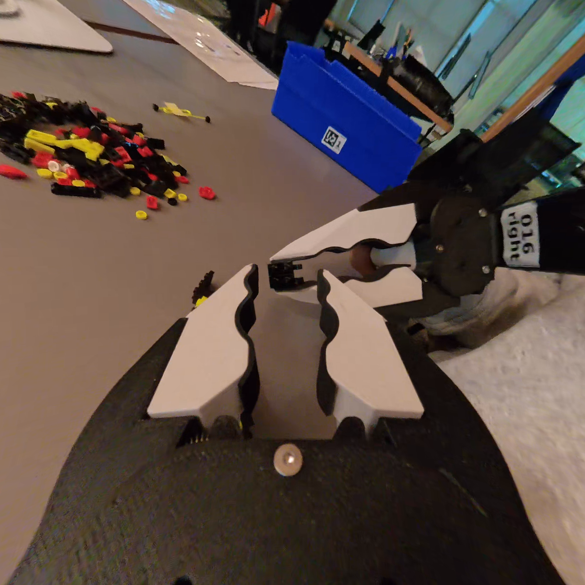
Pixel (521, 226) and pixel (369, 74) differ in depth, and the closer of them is pixel (521, 226).
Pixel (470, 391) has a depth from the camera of 20.7cm.
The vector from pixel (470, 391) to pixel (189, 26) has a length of 82.5cm.
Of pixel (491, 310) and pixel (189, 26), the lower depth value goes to pixel (491, 310).
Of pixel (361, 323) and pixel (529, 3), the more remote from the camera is pixel (529, 3).
